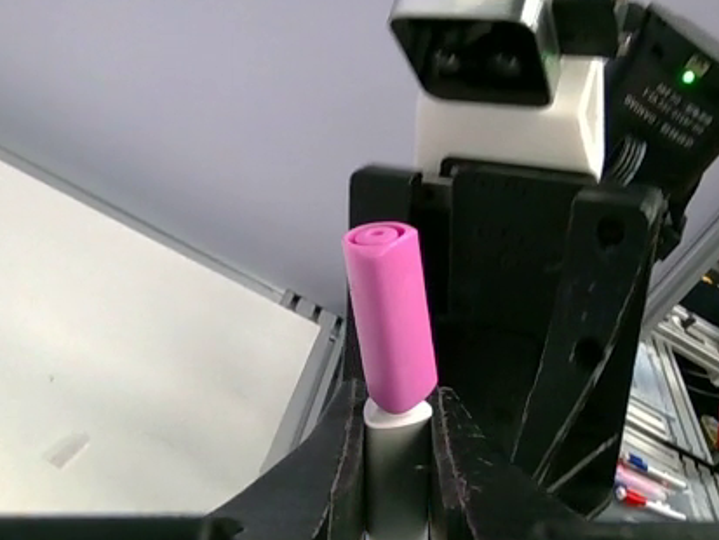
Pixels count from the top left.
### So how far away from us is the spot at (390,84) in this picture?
The spot at (390,84) appears at a camera distance of 29.4 inches.

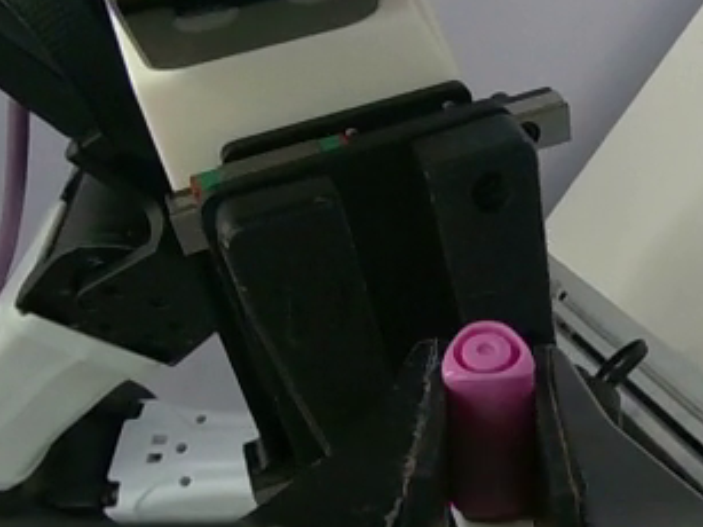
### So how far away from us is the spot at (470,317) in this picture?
The spot at (470,317) appears at a camera distance of 6.4 inches.

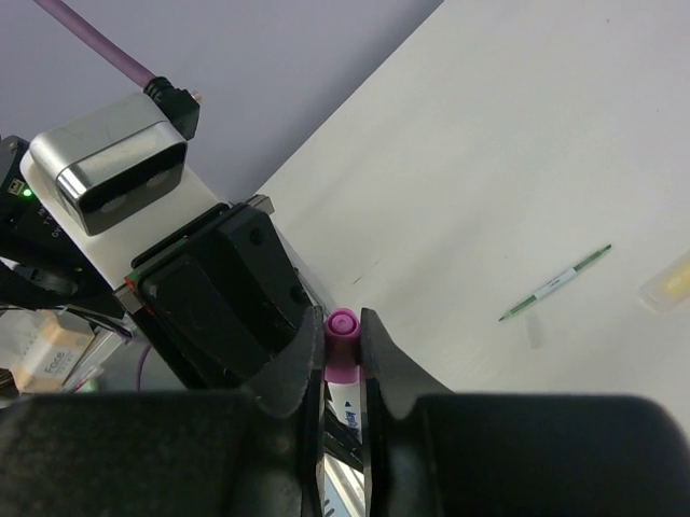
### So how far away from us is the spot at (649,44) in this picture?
The spot at (649,44) appears at a camera distance of 19.9 inches.

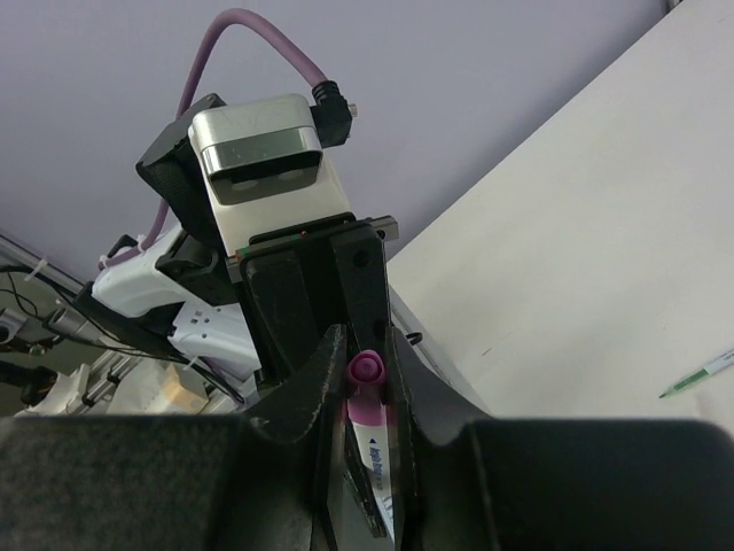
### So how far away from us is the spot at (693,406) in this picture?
The spot at (693,406) appears at a camera distance of 15.8 inches.

